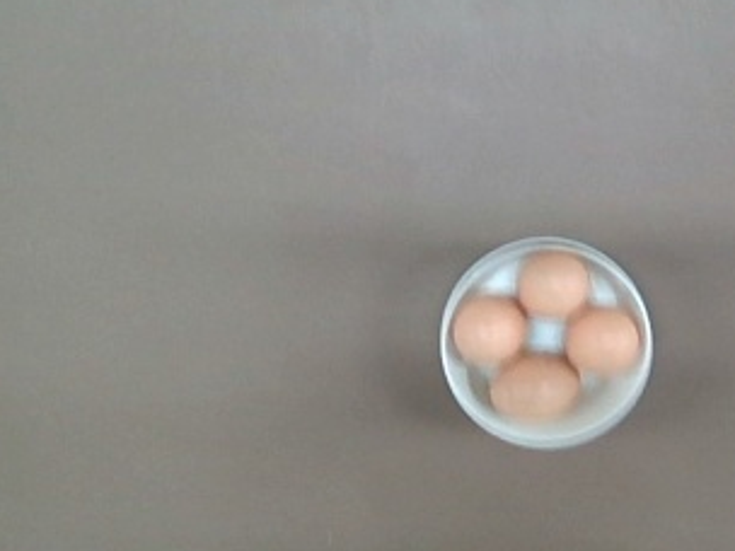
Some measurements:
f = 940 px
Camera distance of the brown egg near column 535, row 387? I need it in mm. 538 millimeters.
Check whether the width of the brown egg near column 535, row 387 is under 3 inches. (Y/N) Y.
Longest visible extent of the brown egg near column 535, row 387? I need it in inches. 2.0 inches.
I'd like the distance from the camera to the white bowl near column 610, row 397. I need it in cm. 54.5 centimeters.
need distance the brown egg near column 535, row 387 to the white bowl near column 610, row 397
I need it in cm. 4.5 centimeters.
